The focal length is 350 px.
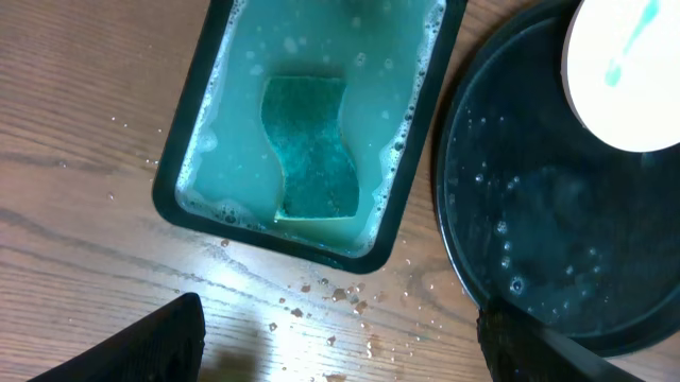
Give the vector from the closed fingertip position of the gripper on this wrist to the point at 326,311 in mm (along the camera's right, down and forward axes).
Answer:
(-13, 76, 221)

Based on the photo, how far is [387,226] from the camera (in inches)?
12.46

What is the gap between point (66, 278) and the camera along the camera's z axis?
27.8 centimetres

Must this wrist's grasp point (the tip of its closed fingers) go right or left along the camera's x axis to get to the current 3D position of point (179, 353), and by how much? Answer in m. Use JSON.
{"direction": "left", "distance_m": 0.038}

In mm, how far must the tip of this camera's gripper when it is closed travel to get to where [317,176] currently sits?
211

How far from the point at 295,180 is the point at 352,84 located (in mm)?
98

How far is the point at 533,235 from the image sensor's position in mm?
342

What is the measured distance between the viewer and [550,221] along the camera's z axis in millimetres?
344

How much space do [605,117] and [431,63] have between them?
18.6 cm

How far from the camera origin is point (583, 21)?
31.5 cm

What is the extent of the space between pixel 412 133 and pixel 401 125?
13 mm

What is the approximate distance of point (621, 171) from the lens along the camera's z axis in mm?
354

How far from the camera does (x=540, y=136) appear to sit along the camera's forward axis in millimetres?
338

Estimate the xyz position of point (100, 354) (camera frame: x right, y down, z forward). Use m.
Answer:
(-0.043, 0.029, 0.060)

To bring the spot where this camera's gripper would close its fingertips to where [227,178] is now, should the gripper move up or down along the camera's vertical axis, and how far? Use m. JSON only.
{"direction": "up", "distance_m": 0.045}

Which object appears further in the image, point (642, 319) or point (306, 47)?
point (642, 319)

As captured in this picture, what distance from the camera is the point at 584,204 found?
34.9 cm

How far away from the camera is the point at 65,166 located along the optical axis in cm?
27.4

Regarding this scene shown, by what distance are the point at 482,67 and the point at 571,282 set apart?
236 millimetres

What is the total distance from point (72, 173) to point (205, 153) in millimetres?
106

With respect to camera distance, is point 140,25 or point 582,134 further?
point 582,134

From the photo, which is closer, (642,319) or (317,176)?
(317,176)

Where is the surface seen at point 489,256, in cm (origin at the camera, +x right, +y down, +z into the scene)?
(14.3, 6.3, 33.5)

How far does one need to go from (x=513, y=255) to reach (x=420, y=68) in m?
0.203

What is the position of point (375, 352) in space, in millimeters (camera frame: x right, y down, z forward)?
(31, 153, 326)
